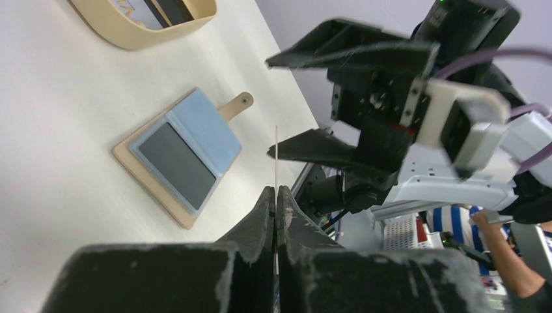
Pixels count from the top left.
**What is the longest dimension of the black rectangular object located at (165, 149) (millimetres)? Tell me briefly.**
I'd guess 84 millimeters.

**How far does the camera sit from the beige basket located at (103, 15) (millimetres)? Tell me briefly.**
252 millimeters from the camera.

